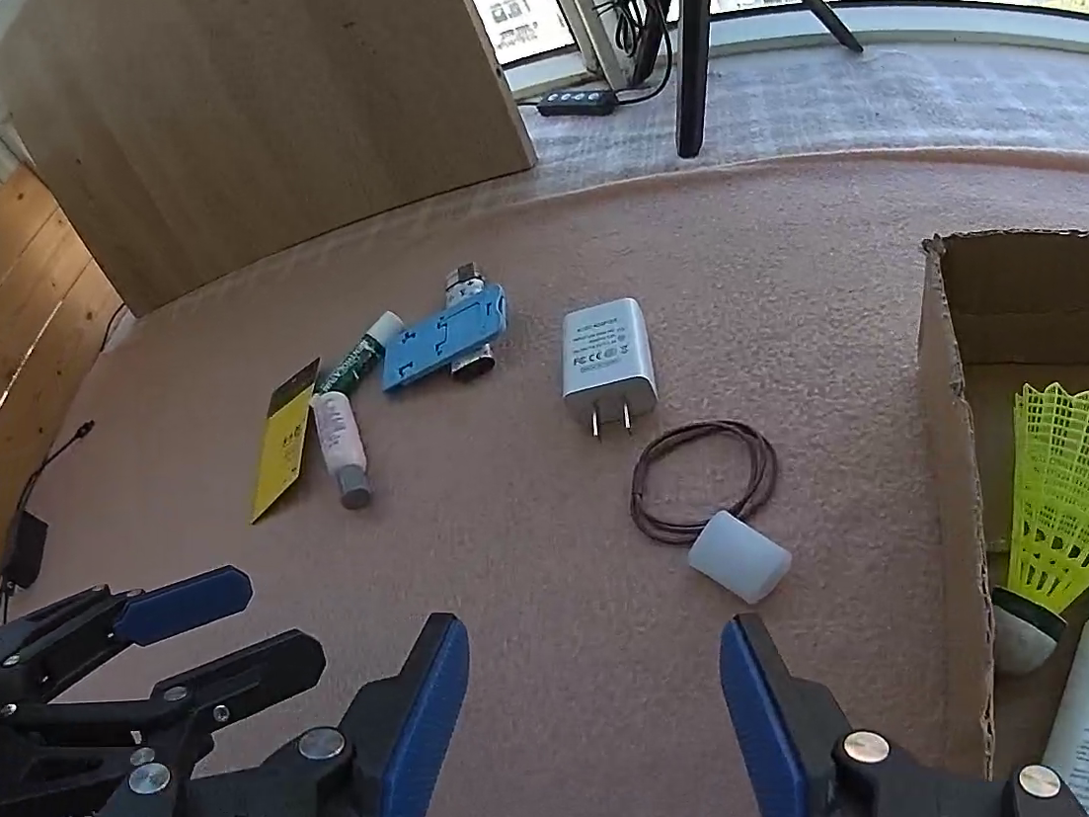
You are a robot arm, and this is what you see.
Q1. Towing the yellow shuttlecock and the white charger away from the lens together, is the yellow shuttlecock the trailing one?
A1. yes

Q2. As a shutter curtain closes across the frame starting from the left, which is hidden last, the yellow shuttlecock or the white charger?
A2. the yellow shuttlecock

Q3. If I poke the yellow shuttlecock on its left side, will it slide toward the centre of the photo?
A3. no

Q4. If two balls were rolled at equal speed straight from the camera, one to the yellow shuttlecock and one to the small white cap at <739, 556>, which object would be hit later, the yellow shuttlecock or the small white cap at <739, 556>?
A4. the small white cap

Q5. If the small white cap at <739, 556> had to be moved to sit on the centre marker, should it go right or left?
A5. left

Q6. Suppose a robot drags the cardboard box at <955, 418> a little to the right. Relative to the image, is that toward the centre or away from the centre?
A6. away from the centre

